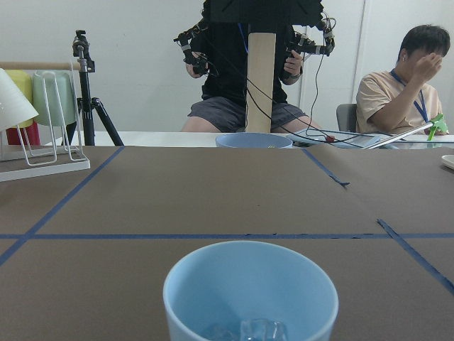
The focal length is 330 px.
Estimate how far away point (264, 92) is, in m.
1.289
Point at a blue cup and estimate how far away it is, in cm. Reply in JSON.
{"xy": [228, 283], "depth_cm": 18.7}
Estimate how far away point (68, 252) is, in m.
0.325
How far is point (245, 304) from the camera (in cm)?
18.9
